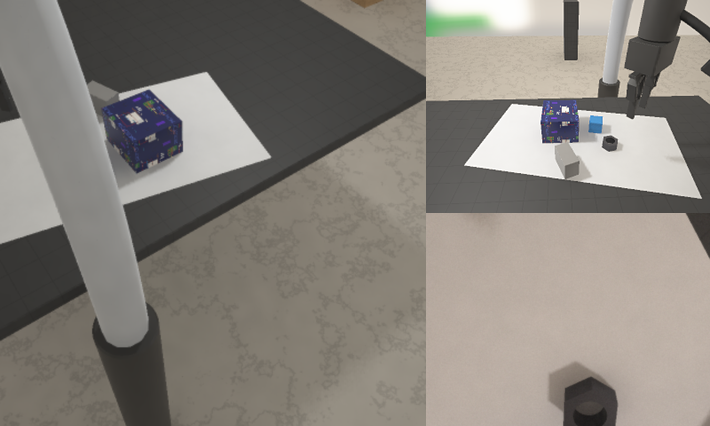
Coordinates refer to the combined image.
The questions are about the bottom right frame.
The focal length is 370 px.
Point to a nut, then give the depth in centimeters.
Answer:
(593,421), 28.0 centimeters

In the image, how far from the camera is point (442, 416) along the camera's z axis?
0.292 m

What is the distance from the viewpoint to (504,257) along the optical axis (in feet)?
0.829

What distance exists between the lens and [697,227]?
245 millimetres

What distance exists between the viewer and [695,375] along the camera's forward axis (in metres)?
0.277

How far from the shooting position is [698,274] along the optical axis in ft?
0.833

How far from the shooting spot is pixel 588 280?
256 millimetres
